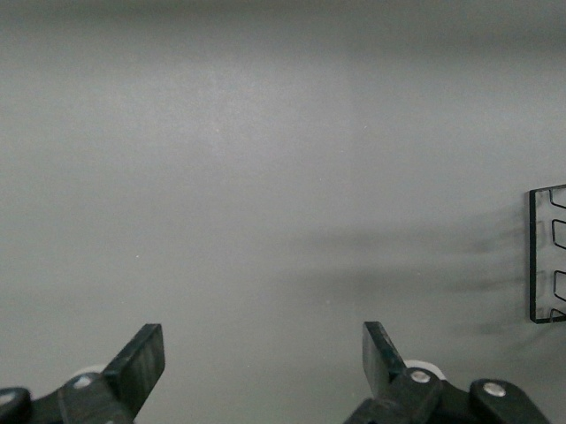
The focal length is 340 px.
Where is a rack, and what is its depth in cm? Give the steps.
Location: (547, 256)
Endpoints: (545, 187), (545, 322)
Size in the image = 322 − 187 = 135 px
Real size ≈ 23.0 cm
Distance from the camera = focal length × real size / size in the image = 340 × 23.0 / 135 = 57.9 cm
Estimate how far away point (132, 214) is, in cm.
55.7
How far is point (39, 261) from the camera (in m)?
0.574
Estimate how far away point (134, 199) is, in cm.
55.2
